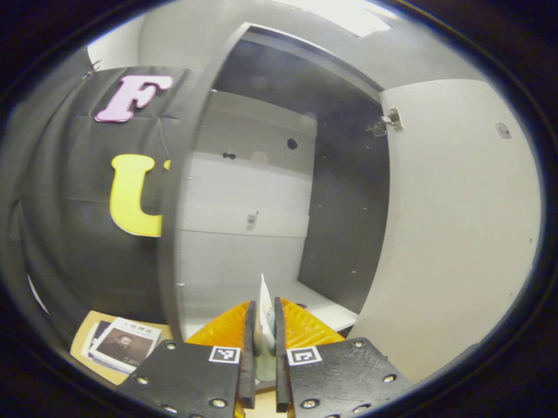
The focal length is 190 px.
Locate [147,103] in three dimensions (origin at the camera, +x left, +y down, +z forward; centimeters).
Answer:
(54.9, -52.8, 51.7)

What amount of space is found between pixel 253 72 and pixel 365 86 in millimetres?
260

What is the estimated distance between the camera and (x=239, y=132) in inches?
18.84

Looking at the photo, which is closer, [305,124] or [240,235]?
[240,235]

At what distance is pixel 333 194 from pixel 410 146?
0.845 feet

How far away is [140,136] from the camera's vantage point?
51.7 cm

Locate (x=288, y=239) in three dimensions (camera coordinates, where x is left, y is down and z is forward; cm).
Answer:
(-3.0, 10.5, 55.4)

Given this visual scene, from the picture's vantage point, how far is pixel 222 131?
0.453 metres

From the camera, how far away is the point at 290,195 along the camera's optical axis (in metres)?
0.557

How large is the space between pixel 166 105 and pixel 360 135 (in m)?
0.757

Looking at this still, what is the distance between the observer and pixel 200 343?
0.065 metres

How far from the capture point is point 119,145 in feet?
1.538

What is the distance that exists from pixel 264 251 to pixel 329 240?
0.186m

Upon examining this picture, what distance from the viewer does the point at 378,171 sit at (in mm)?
360

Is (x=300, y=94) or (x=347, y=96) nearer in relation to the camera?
(x=347, y=96)

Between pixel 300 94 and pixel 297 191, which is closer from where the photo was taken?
pixel 300 94

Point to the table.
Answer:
(85, 342)

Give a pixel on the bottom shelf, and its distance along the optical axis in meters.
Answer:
(324, 307), 0.388 meters

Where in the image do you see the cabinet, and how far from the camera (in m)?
(248, 191), 0.492 m

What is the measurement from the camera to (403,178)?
0.294 metres
